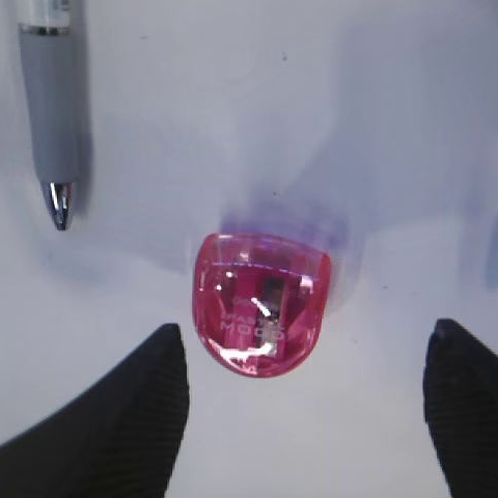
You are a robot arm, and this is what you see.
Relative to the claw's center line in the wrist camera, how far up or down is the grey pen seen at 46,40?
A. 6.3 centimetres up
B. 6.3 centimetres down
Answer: A. 6.3 centimetres up
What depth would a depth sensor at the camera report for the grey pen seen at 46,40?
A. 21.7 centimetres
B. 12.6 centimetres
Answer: B. 12.6 centimetres
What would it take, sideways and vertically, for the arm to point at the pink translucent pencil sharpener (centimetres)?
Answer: 1.1 centimetres left and 0.0 centimetres up
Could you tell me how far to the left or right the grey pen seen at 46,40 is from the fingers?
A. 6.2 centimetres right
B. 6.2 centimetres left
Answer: B. 6.2 centimetres left
